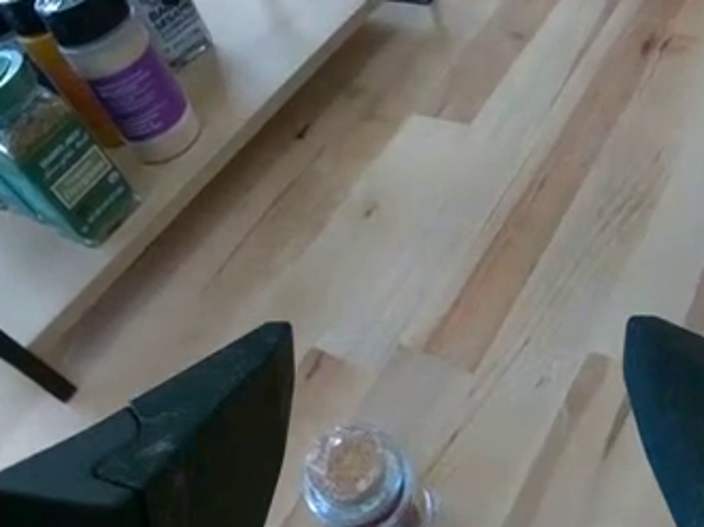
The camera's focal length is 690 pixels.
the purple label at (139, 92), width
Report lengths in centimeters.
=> 4.2 cm.
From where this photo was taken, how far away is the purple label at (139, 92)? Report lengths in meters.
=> 0.400 m.
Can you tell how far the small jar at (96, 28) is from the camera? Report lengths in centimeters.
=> 37.0 cm.
